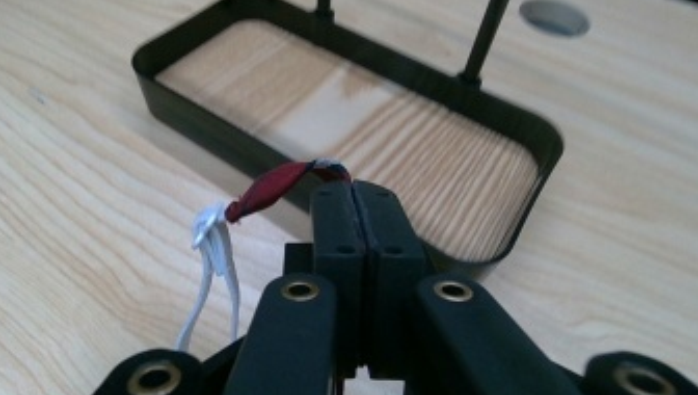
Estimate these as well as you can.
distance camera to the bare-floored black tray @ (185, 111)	20.8 centimeters
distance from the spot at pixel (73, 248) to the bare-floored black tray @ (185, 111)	7.9 centimeters
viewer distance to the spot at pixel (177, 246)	19.0 centimeters
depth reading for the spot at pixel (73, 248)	18.3 centimeters
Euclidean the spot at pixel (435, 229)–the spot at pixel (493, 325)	13.5 centimeters
